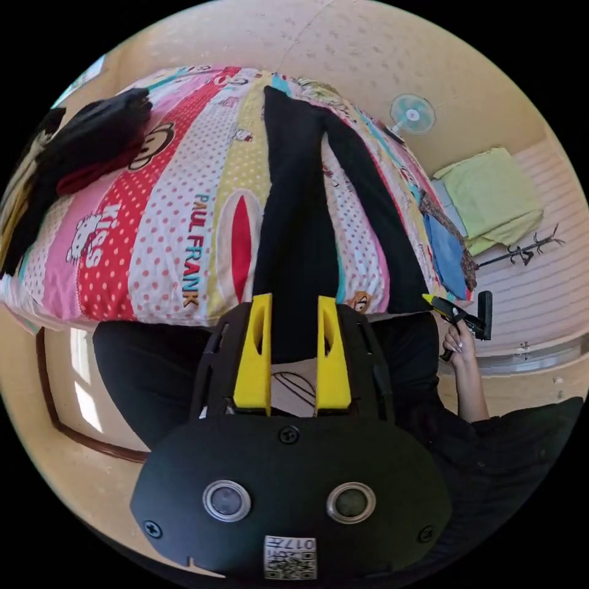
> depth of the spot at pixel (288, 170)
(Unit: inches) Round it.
11 inches
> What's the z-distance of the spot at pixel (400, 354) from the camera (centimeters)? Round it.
44 centimeters
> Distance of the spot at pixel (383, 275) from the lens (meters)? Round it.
0.36 meters
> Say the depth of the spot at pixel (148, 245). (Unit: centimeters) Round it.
19 centimeters
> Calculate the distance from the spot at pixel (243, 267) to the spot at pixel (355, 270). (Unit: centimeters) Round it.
22 centimeters
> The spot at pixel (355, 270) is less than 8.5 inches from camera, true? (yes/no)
no
